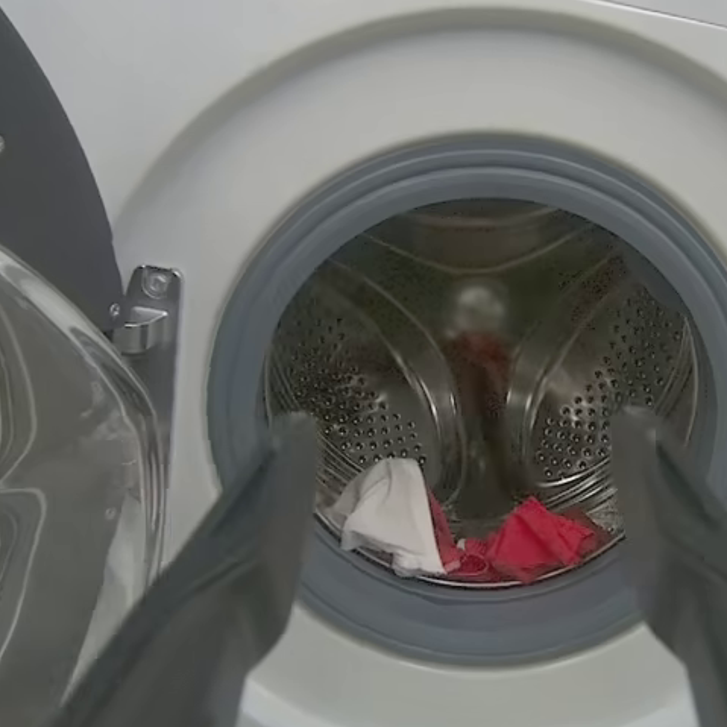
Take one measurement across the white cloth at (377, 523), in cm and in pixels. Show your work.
True span ≈ 6.7 cm
Endpoints: (342, 531), (429, 513)
Span in pixels = √((429 − 342)² + (531 − 513)²) = 89 px
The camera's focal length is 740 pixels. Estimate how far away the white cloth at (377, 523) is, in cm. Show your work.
Distance = focal length × true span ÷ span in pixels = 740 × 6.7 ÷ 89 = 55.7 cm
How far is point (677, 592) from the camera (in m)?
0.08
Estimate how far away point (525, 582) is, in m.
0.55
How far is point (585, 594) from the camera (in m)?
0.51
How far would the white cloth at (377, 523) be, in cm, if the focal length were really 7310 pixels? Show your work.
Distance = focal length × true span ÷ span in pixels = 7310 × 6.7 ÷ 89 = 550.3 cm
